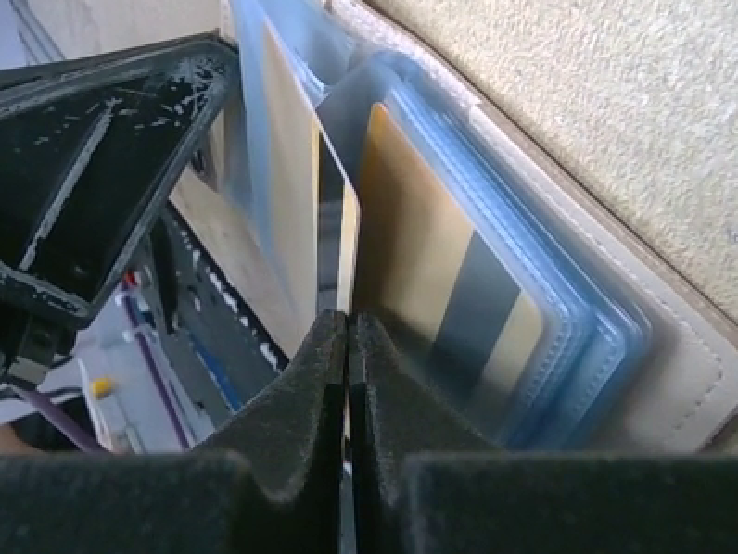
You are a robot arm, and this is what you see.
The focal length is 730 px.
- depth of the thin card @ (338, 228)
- 152 mm
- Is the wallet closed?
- No, it's open.
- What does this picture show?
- A dark gripper is pinching a thin card at an open wallet with clear plastic sleeves, on a pale speckled surface, with another black device and some cables to the left.
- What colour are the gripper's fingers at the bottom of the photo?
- Dark grey or black.
